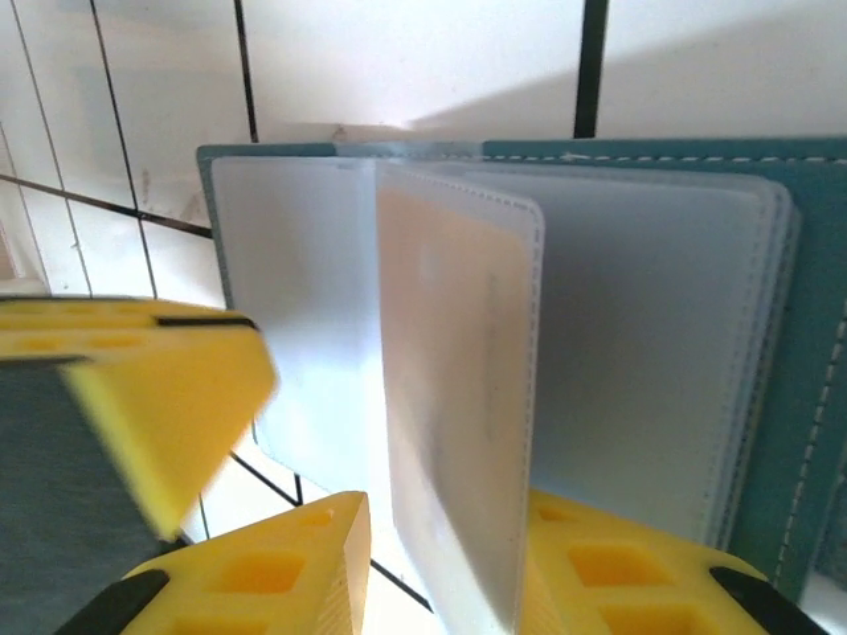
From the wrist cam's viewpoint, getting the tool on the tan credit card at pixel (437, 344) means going up.
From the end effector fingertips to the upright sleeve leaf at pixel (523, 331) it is four centimetres.
